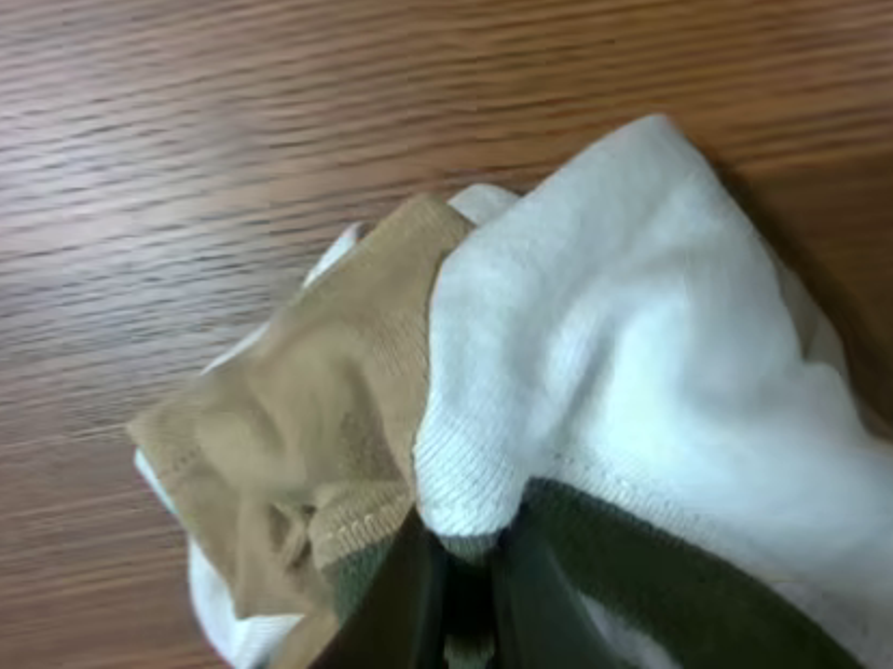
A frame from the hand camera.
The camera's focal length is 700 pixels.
hand move to the white cloth at (x=637, y=380)	2.4 cm to the right, 1.5 cm up, 1.4 cm forward
